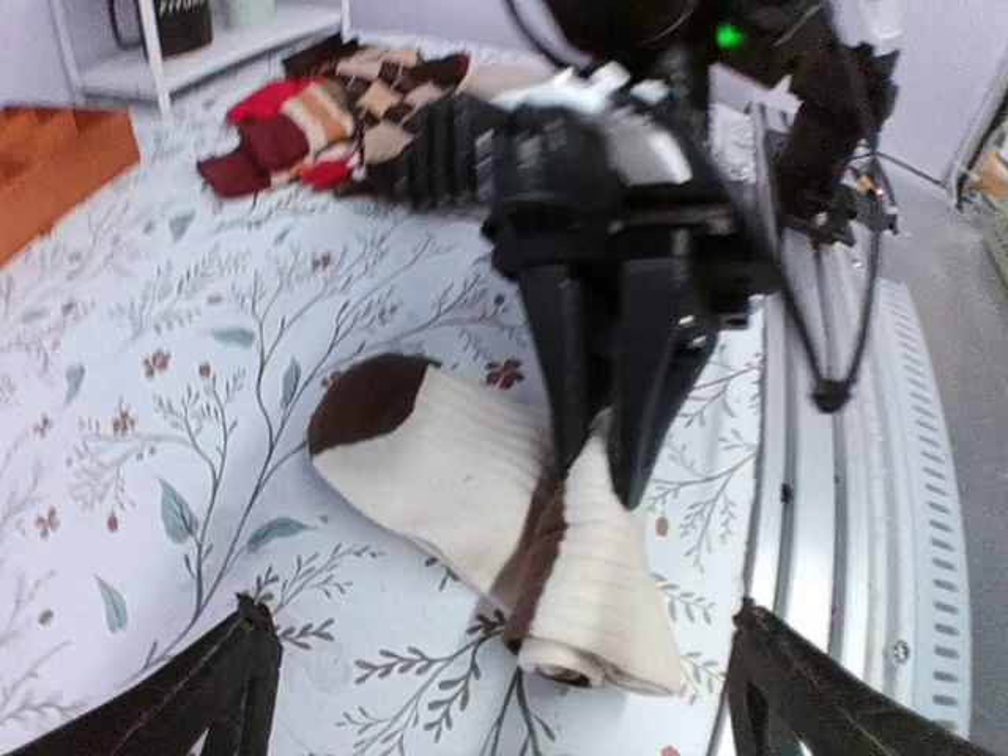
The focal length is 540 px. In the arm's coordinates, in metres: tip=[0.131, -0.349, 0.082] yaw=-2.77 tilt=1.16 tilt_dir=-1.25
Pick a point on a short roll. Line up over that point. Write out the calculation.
Short roll: pixel (607, 607)
Where the gripper would land: (476, 689)
Error right in the image ≈ 0.033 m
Error up in the image ≈ 0.018 m
Image right, in the arm's axes = (cos(yaw), sin(yaw)) = (cos(-2.77), sin(-2.77)) = (-0.932, -0.363)
Image up, in the arm's axes = (-sin(yaw), cos(yaw)) = (0.363, -0.932)
Move = error right · image right + error up · image up = 0.033 · (-0.932, -0.363) + 0.018 · (0.363, -0.932) = (-0.024, -0.029) m
Goal = tip + move = (0.131, -0.349) + (-0.024, -0.029) = (0.107, -0.378) m
Distance to move = √((-0.024)² + (-0.029)²) = 0.038 m
Already lined up (within 0.02 m)? 0.038 ≥ 0.02, so no
